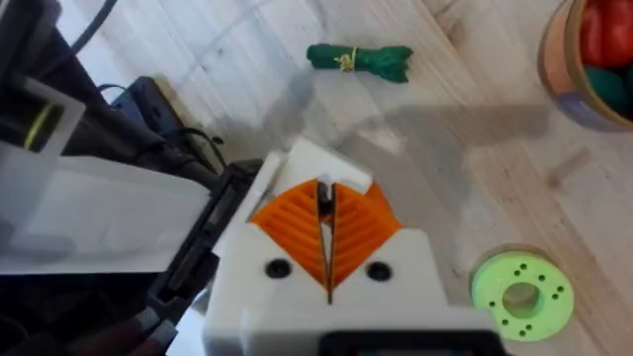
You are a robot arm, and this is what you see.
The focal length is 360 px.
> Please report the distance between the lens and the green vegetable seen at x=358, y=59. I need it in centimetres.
The camera sees the green vegetable seen at x=358, y=59 at a depth of 35.6 cm.
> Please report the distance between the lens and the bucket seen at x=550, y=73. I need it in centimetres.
The camera sees the bucket seen at x=550, y=73 at a depth of 30.4 cm.
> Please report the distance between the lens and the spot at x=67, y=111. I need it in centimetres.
The camera sees the spot at x=67, y=111 at a depth of 14.0 cm.
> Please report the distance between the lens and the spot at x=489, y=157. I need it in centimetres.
The camera sees the spot at x=489, y=157 at a depth of 35.8 cm.
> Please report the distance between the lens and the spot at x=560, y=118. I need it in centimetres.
The camera sees the spot at x=560, y=118 at a depth of 33.9 cm.
